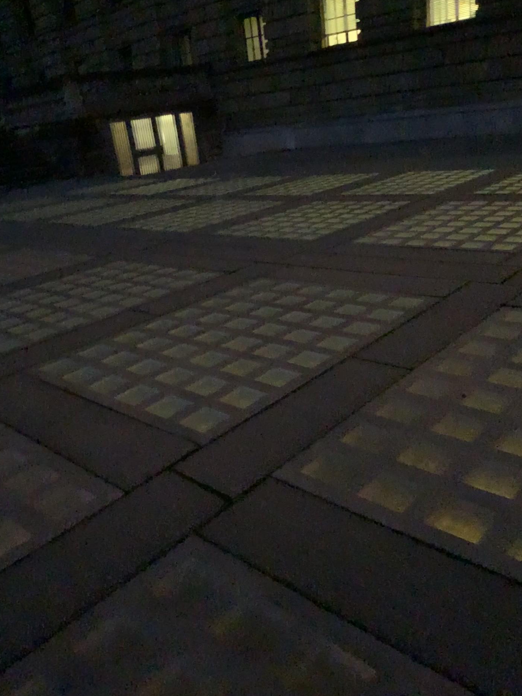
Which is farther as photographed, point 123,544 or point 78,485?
point 78,485

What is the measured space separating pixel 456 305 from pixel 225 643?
2843 millimetres

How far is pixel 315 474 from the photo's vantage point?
235 cm

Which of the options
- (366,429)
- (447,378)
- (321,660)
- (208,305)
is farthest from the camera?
(208,305)

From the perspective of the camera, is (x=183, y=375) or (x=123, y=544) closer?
(x=123, y=544)

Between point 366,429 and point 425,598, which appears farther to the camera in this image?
point 366,429

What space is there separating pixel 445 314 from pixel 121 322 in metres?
2.28

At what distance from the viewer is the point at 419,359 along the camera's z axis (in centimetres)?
321

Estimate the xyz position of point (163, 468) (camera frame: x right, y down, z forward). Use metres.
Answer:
(-0.41, 0.50, 2.50)

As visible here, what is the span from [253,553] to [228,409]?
3.48 ft

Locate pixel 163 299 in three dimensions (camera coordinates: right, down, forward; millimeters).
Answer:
(-783, -386, 4805)

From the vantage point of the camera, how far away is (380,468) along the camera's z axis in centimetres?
233

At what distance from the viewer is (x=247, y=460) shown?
249cm

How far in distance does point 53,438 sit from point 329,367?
1.45m

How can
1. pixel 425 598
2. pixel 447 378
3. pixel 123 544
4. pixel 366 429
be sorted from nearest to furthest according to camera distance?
pixel 425 598
pixel 123 544
pixel 366 429
pixel 447 378

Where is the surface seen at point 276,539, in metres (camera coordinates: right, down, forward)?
(0.05, 0.64, 2.01)

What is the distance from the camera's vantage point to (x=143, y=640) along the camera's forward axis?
1681 millimetres

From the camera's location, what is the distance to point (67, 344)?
4098 mm

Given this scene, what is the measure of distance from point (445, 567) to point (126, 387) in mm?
2055

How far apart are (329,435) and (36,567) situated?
1254 mm

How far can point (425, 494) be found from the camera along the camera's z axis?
2145 millimetres

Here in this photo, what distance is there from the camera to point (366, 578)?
5.89 feet

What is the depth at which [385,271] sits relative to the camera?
4.79 m
